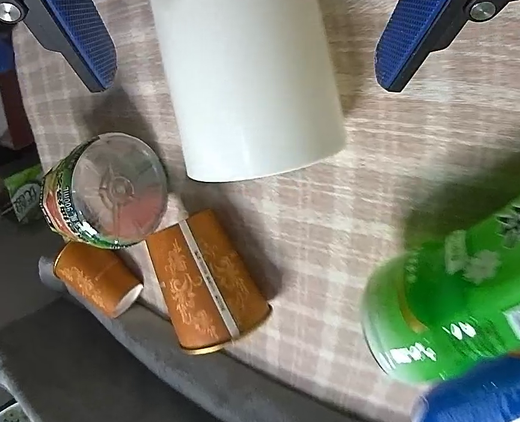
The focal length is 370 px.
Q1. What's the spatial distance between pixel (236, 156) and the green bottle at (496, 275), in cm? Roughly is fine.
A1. 10 centimeters

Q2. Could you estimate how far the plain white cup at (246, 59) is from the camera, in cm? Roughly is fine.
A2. 12 centimeters

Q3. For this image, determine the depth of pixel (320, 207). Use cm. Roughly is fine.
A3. 21 centimeters

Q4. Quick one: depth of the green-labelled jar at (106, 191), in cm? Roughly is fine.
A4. 23 centimeters

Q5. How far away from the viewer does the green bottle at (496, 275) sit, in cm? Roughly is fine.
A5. 11 centimeters

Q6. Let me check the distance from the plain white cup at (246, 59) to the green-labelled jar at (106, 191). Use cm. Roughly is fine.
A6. 16 centimeters

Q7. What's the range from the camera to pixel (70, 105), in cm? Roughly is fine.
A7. 32 centimeters

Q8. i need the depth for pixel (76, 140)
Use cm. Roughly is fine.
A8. 34 centimeters

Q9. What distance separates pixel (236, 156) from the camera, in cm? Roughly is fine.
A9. 13 centimeters

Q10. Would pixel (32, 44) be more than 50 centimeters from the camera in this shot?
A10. No

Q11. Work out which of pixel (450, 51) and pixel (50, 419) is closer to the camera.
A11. Pixel (450, 51)

